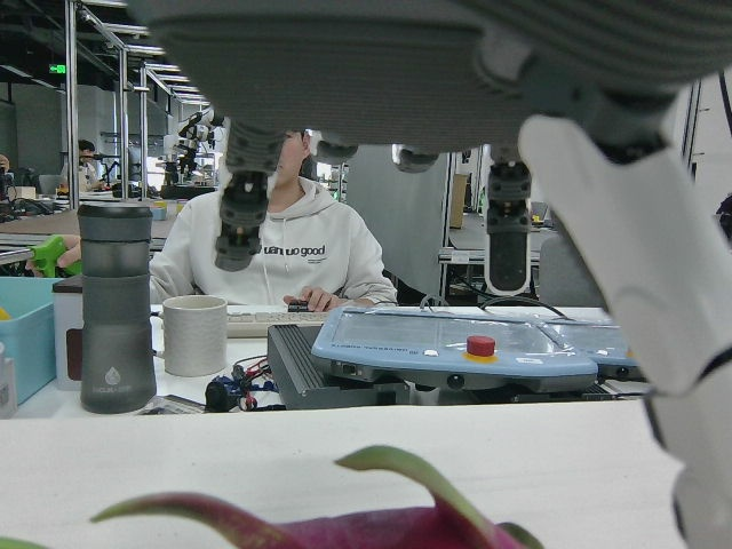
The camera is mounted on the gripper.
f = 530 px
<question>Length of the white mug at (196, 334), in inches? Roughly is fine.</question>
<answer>5</answer>
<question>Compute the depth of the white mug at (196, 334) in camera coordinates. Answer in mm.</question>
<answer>691</answer>
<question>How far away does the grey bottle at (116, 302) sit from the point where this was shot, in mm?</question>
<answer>566</answer>
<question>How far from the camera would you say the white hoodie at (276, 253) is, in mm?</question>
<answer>1330</answer>
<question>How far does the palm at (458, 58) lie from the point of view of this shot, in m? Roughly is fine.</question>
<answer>0.08</answer>
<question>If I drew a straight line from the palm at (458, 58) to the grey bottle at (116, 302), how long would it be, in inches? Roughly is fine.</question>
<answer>22</answer>
